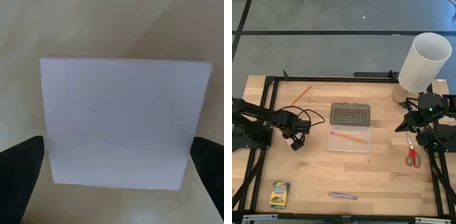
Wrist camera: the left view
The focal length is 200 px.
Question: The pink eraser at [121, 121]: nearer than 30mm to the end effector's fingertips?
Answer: Yes

